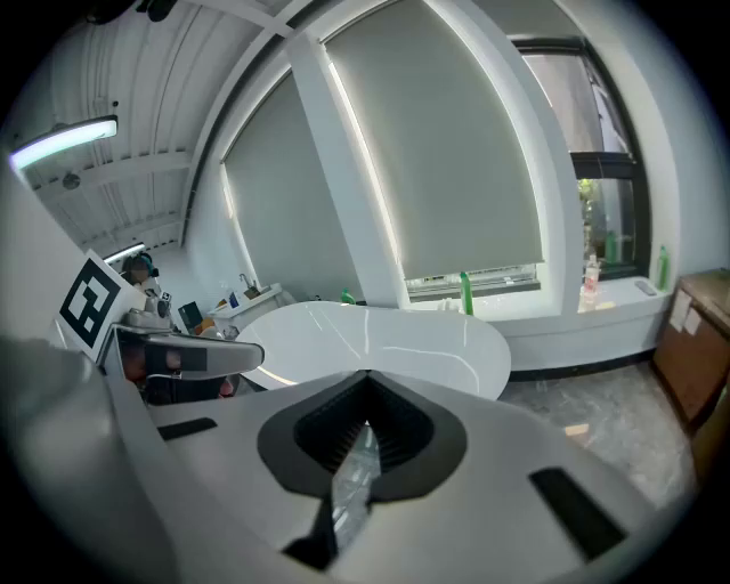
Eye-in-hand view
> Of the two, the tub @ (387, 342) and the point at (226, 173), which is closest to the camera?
tub @ (387, 342)
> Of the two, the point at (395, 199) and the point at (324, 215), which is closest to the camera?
point at (395, 199)
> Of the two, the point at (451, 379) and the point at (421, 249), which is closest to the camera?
point at (451, 379)
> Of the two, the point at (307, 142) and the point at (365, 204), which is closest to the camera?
point at (365, 204)
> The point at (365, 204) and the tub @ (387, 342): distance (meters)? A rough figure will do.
0.75
